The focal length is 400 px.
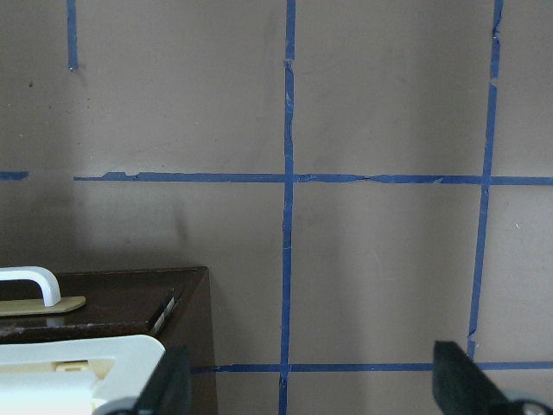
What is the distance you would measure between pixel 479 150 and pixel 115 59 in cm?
43.6

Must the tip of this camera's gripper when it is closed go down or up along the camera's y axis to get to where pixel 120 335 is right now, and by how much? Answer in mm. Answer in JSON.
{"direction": "down", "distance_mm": 41}

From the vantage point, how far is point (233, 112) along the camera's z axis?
46.1cm

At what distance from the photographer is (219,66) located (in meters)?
0.454

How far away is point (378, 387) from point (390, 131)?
32.4cm

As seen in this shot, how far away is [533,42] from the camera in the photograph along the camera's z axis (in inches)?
18.18

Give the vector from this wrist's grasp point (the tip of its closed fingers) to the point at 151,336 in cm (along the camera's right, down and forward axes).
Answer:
(-11.0, 4.1, 14.6)

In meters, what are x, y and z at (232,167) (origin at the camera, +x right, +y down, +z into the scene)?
(-0.058, -0.044, 0.470)

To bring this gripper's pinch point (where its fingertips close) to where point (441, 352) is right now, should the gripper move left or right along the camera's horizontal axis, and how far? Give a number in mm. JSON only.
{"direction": "right", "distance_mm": 45}

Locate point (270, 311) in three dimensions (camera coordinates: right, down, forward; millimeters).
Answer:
(-15, 132, 495)

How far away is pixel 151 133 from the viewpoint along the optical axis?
0.461 metres

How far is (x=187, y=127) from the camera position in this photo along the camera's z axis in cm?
46.2

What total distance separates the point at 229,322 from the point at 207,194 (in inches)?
6.29

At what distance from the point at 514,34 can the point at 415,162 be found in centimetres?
18.5

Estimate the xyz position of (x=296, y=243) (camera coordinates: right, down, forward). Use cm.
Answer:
(1.8, 4.7, 48.4)

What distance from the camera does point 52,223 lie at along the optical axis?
47.1cm

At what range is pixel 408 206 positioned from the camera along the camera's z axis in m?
0.483

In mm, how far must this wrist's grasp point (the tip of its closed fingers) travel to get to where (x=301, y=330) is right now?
353

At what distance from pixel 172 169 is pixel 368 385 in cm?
36.5

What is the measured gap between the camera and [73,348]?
262 millimetres

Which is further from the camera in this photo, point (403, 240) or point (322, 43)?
point (403, 240)

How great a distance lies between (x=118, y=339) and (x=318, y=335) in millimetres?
286

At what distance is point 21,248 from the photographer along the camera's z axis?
1.554ft
